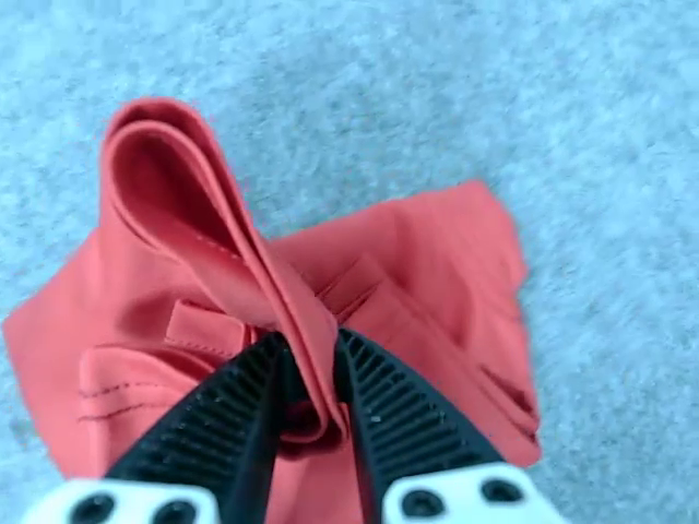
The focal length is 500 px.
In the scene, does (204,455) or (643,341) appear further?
(643,341)

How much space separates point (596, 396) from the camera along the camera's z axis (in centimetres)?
21.2

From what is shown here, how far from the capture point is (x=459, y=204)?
0.652 feet

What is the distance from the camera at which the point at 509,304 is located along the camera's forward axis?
19.6cm

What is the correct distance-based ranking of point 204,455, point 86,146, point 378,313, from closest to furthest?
1. point 204,455
2. point 378,313
3. point 86,146

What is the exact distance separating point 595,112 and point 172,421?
218 millimetres

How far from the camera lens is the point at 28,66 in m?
0.21

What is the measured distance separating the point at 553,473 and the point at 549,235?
3.94 inches

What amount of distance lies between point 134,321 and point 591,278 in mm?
184

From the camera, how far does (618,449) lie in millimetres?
211

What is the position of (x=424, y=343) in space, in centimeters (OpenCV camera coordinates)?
(3.2, 3.2, 18.2)

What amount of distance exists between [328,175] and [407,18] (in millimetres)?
79

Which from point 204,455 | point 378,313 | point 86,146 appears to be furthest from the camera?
point 86,146

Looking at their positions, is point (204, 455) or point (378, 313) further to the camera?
point (378, 313)

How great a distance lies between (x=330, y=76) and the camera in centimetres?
21.5

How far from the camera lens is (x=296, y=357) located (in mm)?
116

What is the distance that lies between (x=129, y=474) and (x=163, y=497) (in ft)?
0.04

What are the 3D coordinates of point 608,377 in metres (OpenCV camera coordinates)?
(0.117, 0.052, 0.213)

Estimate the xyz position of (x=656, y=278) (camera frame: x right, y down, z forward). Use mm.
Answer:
(141, 10, 219)

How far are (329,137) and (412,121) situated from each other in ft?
0.12

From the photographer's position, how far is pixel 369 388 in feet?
0.34

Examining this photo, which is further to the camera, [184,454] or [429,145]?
[429,145]

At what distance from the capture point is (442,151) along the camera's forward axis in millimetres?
216
